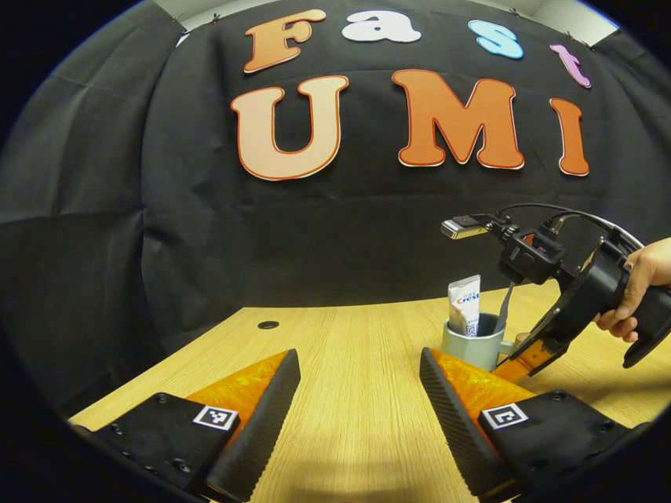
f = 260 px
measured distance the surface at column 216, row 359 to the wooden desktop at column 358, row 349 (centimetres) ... 30.5
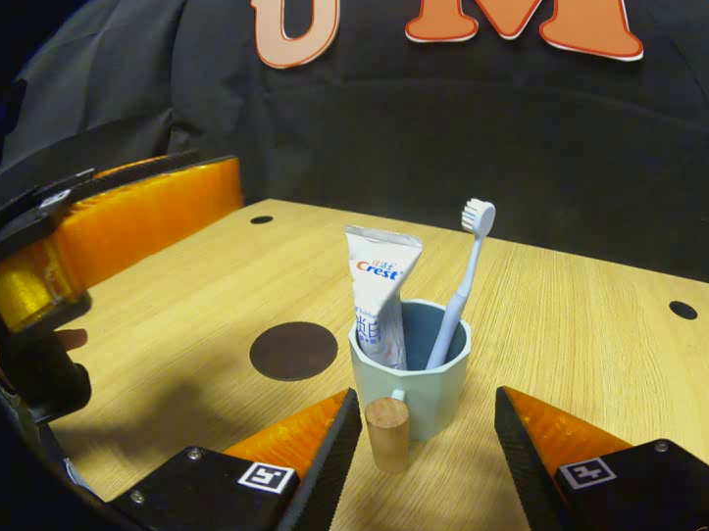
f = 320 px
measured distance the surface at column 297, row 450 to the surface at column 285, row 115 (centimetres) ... 62.7
